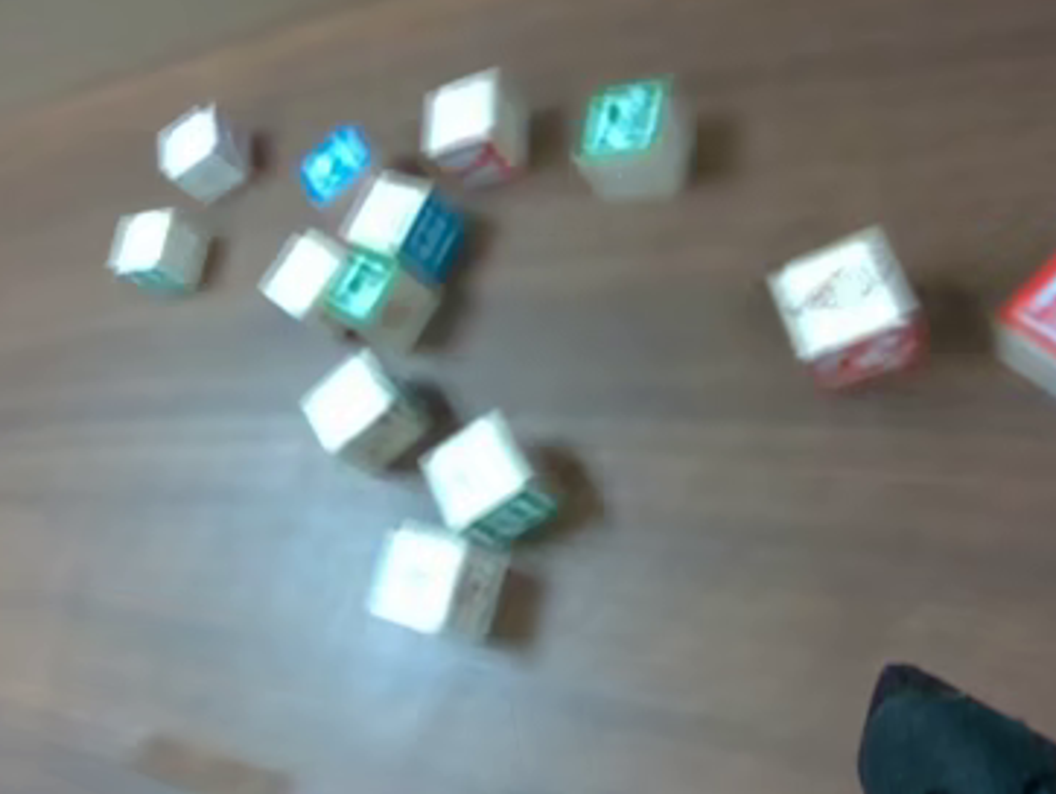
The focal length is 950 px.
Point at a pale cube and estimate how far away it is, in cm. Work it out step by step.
Position in the image: (497, 506)
Edge pixels: (453, 437), (517, 538)
Apparent size = √((517 − 453)² + (538 − 437)²) = 120 px
Physical size ≈ 4.2 cm
Depth = focal length × physical size / apparent size = 950 × 4.2 / 120 = 33.2 cm
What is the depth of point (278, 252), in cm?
46.5
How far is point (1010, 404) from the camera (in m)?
0.27
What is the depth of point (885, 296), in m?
0.27
